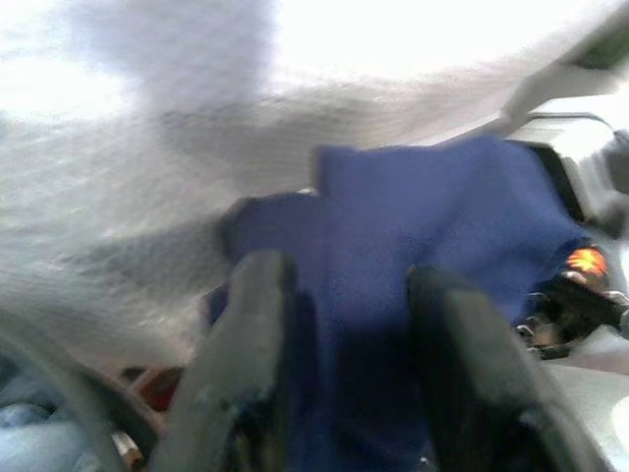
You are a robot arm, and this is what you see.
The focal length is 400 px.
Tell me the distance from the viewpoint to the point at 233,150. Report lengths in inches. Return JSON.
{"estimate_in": 7.9}
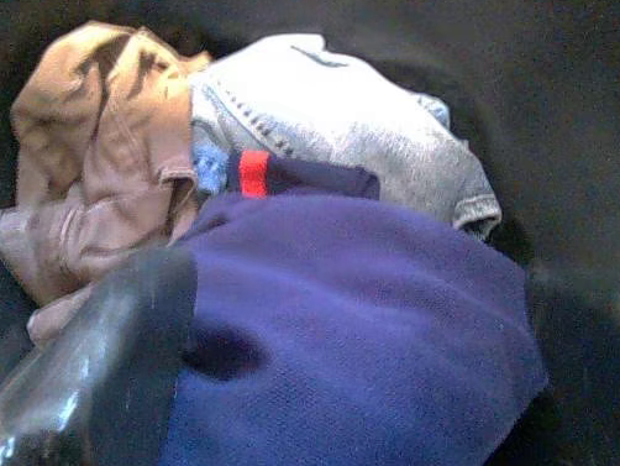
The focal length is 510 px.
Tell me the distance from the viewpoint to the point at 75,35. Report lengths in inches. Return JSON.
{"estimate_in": 8.9}
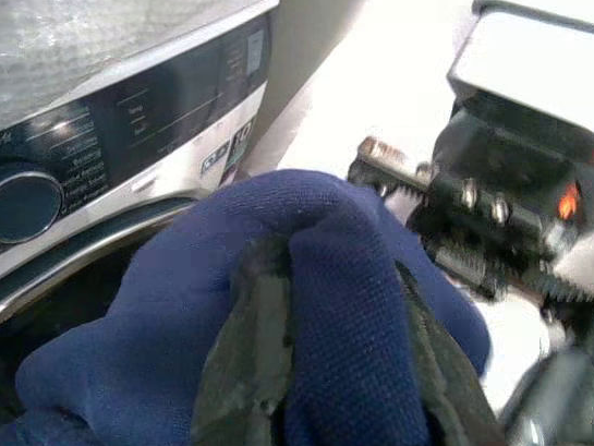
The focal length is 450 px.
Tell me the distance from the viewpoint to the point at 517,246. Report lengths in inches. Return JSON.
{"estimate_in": 5.4}
